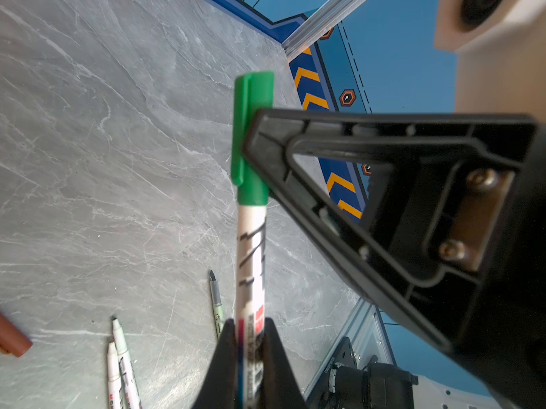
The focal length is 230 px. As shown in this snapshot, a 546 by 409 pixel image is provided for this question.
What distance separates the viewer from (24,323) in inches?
6.41

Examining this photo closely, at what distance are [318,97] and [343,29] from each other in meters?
0.17

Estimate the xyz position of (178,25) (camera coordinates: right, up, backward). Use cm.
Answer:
(-15.9, 28.2, -36.5)

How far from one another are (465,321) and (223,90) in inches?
17.39

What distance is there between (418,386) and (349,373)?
11.2cm

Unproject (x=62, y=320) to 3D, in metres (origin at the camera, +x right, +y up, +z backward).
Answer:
(-0.181, -0.093, -0.181)

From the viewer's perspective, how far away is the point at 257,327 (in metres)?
0.08

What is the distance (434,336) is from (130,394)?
0.843 ft

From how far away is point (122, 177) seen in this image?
0.24m

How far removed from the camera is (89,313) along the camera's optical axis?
0.644ft

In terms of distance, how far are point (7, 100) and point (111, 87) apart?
0.10 m

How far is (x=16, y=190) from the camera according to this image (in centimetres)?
17.4

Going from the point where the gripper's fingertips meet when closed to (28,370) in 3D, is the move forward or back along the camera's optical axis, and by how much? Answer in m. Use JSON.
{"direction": "forward", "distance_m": 0.066}

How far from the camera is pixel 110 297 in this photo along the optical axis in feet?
0.70

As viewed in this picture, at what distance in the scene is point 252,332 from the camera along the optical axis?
0.251 ft

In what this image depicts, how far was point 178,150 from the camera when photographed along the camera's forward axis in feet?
1.02

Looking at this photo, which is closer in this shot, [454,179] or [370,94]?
[454,179]

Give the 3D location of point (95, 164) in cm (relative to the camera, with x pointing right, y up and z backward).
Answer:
(-18.9, 4.0, -22.5)

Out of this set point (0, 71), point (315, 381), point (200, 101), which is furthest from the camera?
point (315, 381)

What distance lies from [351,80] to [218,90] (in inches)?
16.60

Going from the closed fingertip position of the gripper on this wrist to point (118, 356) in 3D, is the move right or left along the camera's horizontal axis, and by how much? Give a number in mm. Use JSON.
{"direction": "left", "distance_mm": 134}

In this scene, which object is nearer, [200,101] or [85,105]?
[85,105]

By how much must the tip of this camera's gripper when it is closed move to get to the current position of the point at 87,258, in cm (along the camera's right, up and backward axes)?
(-16.7, 0.1, -10.9)

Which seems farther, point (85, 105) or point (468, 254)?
point (85, 105)

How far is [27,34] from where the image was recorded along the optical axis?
0.661 ft

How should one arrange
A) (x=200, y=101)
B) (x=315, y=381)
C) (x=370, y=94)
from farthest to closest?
(x=370, y=94) → (x=315, y=381) → (x=200, y=101)

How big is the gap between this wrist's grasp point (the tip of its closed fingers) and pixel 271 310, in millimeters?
312
